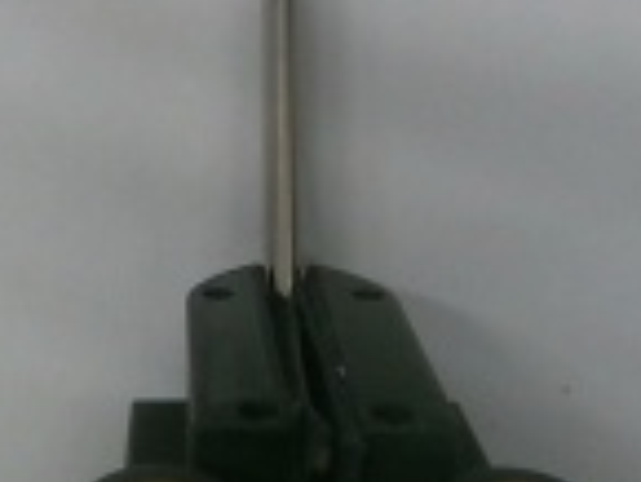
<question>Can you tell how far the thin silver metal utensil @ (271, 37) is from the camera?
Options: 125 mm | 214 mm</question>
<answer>125 mm</answer>
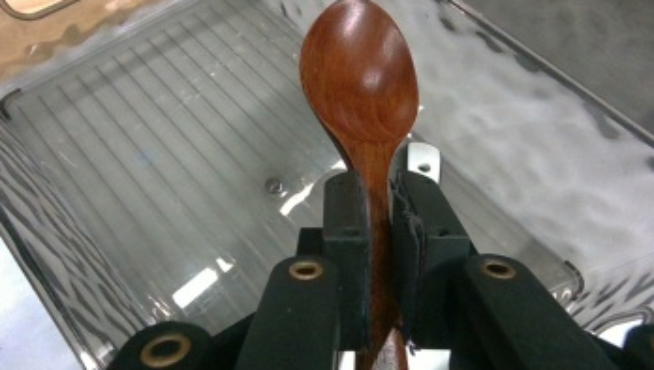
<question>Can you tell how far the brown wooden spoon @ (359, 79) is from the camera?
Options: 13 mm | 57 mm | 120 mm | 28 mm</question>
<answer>120 mm</answer>
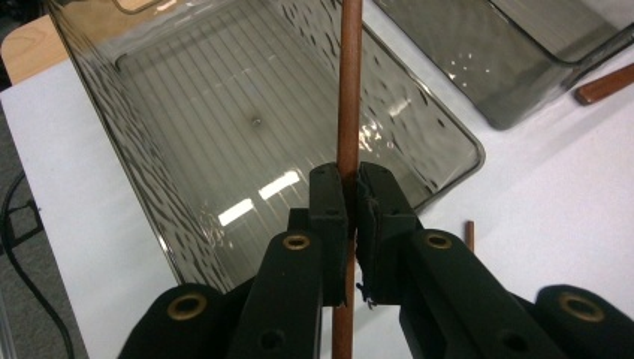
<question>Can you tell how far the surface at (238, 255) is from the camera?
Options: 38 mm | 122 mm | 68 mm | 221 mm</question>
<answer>221 mm</answer>
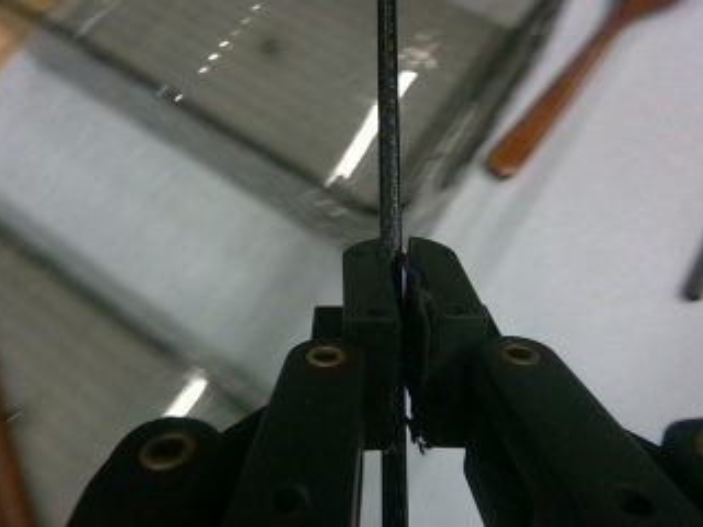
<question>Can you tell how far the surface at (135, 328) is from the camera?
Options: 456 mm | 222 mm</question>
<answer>222 mm</answer>
